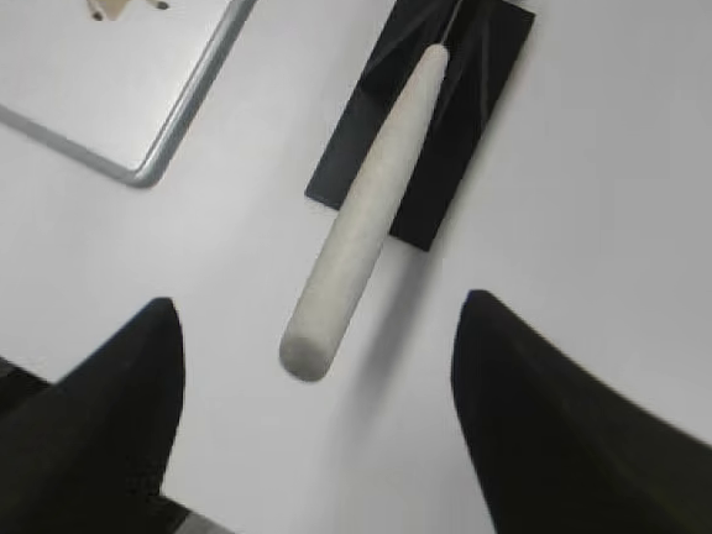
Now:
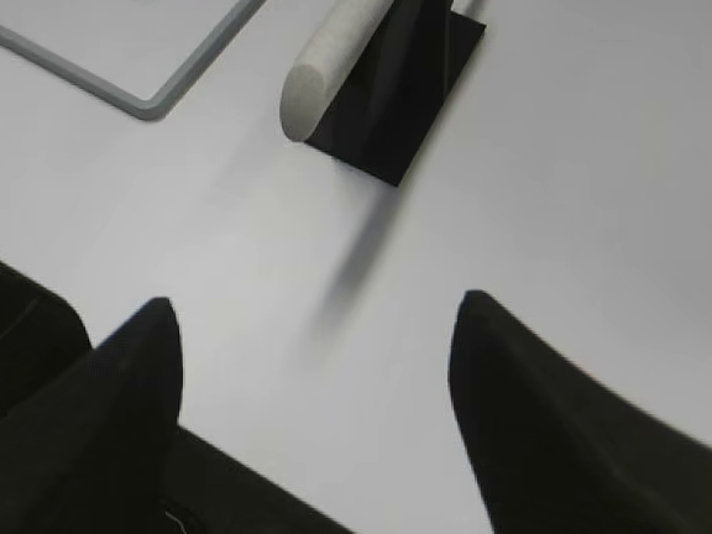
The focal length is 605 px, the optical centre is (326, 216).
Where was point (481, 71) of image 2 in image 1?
[524, 78]
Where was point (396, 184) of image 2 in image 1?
[426, 249]
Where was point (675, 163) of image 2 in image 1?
out of view
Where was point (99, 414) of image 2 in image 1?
on the gripper
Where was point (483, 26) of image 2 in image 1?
[532, 16]
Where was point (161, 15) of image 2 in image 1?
[133, 45]
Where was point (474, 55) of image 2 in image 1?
[515, 55]
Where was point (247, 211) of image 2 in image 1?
[265, 296]
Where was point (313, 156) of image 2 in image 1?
[329, 219]
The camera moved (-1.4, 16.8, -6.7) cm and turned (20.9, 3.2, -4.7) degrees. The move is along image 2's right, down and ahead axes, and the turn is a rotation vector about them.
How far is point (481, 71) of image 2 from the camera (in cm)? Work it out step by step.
Same point in image 1: (524, 78)
Lens distortion: small
Without the rotation = (524, 78) rotated by (-20.9, -3.2, 4.7) degrees = (486, 317)
Parallax in y = 317 - 71 = 246 px
Pixels from centre = 317 - 216 = 101 px
Depth = (focal length × move down - pixels from centre × move ahead) / parallax = (605 × 16.8 - 101 × (-6.7)) / 246 = (10164 - (-676.7)) / 246 = 10840.7 / 246 = 44.1 cm
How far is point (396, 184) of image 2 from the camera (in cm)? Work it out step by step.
Same point in image 1: (426, 249)
Lens distortion: small
Without the rotation = (426, 249) rotated by (-20.9, -3.2, 4.7) degrees = (386, 492)
Parallax in y = 492 - 184 = 308 px
Pixels from centre = 492 - 216 = 276 px
Depth = (focal length × move down - pixels from centre × move ahead) / parallax = (605 × 16.8 - 276 × (-6.7)) / 308 = (10164 - (-1849.2)) / 308 = 12013.2 / 308 = 39.0 cm
